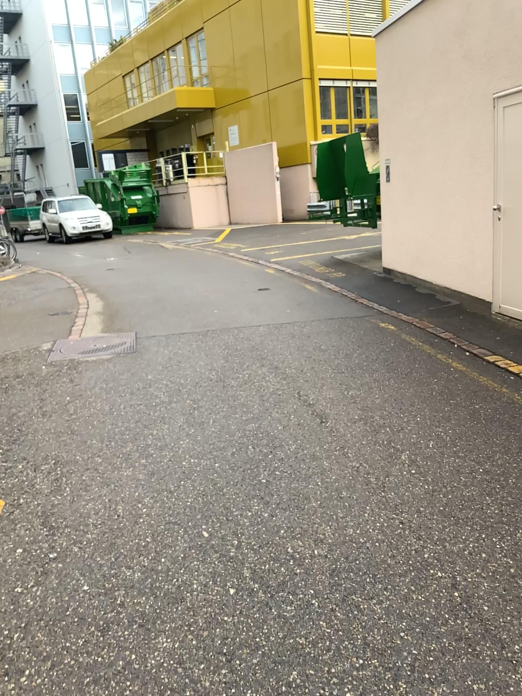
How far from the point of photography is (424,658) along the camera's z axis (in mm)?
1900

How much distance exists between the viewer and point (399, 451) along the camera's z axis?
130 inches

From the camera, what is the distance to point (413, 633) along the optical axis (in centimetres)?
200

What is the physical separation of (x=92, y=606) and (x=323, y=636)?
0.88 metres

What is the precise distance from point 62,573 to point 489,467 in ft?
7.07

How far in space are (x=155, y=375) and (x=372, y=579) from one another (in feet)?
9.48

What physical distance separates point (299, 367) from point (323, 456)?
1.58m

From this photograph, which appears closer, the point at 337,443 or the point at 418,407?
the point at 337,443

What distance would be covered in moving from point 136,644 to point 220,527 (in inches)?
28.1

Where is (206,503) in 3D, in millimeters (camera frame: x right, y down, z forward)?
(-263, 803, 2867)

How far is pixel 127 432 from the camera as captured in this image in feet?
12.3

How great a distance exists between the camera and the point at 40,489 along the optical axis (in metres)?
3.08

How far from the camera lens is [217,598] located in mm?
2213

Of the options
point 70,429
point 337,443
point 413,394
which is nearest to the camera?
point 337,443

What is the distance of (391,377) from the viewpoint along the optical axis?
4484 mm

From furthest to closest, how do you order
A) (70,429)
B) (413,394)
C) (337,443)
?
(413,394), (70,429), (337,443)

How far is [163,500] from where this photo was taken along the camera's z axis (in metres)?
2.91

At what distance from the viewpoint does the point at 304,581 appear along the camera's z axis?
2273 millimetres

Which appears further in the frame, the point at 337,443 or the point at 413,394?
the point at 413,394

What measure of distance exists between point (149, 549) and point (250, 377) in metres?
2.21

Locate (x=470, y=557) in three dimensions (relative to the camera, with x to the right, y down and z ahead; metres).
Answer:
(0.86, 0.89, 2.37)

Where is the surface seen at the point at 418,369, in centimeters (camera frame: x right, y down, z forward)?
(127, 23, 464)
